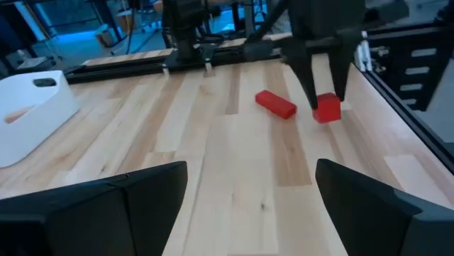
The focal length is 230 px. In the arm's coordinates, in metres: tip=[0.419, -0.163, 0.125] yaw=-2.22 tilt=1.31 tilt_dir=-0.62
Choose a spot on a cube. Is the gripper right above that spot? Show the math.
Cube: at (328, 109)
Going straight down, the gripper lands: below the image
Error right in the image ≈ 0.110 m
Error up in the image ≈ 0.184 m
Image right, in the arm's axes = (cos(yaw), sin(yaw)) = (cos(-2.22), sin(-2.22)) = (-0.605, -0.797)
Image up, in the arm's axes = (-sin(yaw), cos(yaw)) = (0.797, -0.605)
Move = error right * image right + error up * image up = 0.110 * (-0.605, -0.797) + 0.184 * (0.797, -0.605) = (0.080, -0.199) m
Goal = tip + move = (0.419, -0.163) + (0.080, -0.199) = (0.499, -0.362) m
Distance to move = sqrt(0.080^2 + (-0.199)^2) = 0.214 m
Lined up (within 0.02 m)? 0.214 >= 0.02, so no
